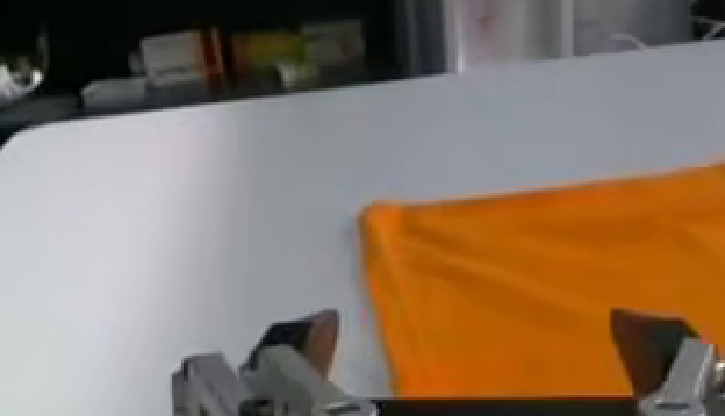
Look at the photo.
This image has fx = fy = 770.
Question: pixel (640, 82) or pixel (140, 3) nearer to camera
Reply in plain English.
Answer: Pixel (640, 82) is closer to the camera.

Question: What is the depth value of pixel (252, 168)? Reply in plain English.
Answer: I'd estimate 56.2 cm.

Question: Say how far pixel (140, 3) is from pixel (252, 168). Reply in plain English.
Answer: About 140.2 cm, straight-line.

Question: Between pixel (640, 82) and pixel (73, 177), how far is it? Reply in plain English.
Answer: About 45.4 cm apart.

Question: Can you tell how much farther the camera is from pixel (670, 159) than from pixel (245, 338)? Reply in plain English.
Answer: Depth difference is 11.0 cm.

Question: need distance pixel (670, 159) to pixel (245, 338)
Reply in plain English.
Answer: 30.3 cm

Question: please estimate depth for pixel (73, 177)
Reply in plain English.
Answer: Its depth is about 58.5 cm.

